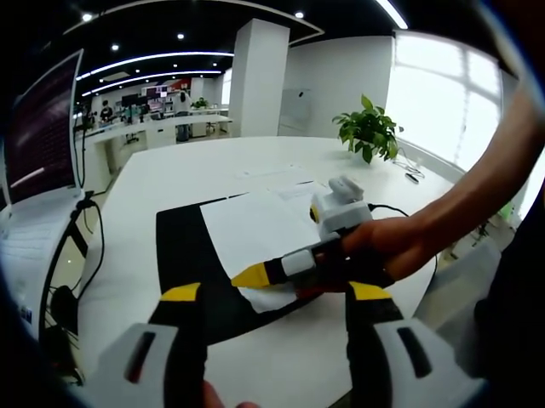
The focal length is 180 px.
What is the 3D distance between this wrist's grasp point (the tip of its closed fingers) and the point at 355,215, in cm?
13.0

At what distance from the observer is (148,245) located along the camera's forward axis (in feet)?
0.905

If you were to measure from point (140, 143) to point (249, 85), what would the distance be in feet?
12.628

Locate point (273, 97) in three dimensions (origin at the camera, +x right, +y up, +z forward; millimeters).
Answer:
(-17, 1846, 2711)

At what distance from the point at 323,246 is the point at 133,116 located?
5525 millimetres

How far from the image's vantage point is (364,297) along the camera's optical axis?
82mm

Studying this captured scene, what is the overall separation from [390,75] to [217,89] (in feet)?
22.002

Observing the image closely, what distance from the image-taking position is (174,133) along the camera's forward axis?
6.147 feet

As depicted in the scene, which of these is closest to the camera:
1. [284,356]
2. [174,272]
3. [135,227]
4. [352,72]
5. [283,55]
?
[284,356]

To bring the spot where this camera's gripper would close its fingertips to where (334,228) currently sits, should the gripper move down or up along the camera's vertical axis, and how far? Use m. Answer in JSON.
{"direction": "up", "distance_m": 0.031}

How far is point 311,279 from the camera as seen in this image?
0.196m

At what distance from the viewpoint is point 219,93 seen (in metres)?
6.153

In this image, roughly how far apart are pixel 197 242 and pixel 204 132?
501.4cm

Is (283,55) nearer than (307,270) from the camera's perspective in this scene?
No

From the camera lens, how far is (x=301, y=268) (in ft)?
0.594

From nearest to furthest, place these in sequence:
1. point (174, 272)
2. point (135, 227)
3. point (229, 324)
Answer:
1. point (229, 324)
2. point (174, 272)
3. point (135, 227)

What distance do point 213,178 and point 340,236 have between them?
1.504ft

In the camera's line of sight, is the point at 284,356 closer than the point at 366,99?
Yes

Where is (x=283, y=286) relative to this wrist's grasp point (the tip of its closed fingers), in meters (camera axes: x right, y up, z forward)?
(0.010, -0.063, 0.131)

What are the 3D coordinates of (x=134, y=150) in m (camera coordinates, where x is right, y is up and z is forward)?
(-3.477, 1.321, 3.292)

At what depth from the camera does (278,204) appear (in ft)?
1.412

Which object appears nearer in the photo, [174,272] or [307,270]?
[307,270]

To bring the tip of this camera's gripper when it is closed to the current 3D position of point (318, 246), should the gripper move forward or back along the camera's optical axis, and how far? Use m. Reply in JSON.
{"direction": "forward", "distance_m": 0.074}

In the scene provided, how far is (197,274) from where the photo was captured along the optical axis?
246 mm

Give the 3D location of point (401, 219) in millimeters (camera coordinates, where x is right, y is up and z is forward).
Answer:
(137, -17, 159)

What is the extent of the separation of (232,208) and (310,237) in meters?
0.189

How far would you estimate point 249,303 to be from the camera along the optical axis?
220mm
